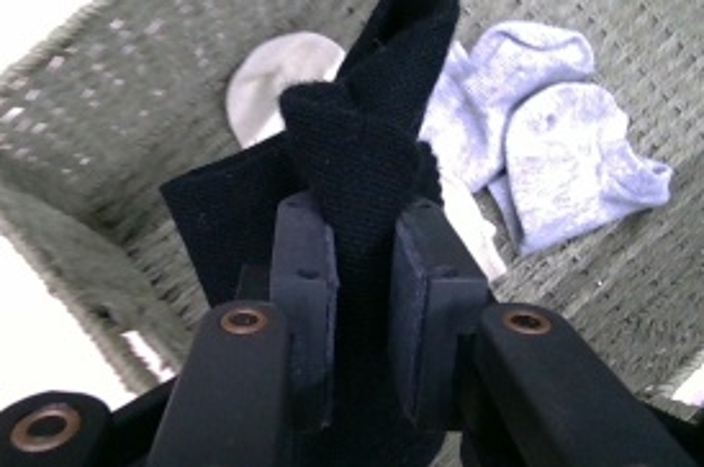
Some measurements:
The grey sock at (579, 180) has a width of 69 mm.
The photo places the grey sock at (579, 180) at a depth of 279 mm.
